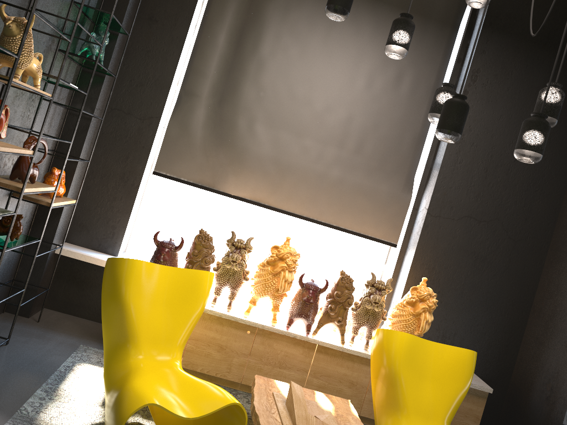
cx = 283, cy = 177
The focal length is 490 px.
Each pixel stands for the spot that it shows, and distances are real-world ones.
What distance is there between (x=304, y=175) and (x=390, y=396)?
1.90 meters

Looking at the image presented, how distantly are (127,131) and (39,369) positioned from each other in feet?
6.21

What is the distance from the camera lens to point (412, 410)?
2840 millimetres

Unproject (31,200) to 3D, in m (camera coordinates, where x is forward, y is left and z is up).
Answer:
(3.22, 1.66, -0.16)

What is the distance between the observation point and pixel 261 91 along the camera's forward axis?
13.6 feet

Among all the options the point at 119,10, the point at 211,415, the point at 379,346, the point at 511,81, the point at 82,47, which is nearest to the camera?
the point at 211,415

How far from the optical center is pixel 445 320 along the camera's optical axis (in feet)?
13.3

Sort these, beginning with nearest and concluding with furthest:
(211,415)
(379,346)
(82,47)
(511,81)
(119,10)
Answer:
(211,415) < (379,346) < (82,47) < (119,10) < (511,81)

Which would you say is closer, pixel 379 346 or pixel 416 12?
pixel 379 346

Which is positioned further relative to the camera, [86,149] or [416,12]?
[416,12]

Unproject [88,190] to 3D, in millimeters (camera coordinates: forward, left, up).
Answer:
(4036, 1604, -112)

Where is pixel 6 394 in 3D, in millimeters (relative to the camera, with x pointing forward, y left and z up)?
(2653, 1501, -1178)

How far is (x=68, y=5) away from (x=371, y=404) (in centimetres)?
349

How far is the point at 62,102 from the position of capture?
141 inches

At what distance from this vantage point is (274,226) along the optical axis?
445cm

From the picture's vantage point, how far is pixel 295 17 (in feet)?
13.7

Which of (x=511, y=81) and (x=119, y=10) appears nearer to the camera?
(x=119, y=10)

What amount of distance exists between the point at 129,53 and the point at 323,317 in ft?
8.61

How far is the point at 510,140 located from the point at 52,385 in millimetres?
3807

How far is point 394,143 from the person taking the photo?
426cm

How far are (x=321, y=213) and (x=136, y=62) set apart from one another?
201 cm

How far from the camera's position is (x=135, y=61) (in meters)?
4.07

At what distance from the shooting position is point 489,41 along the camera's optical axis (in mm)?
4098
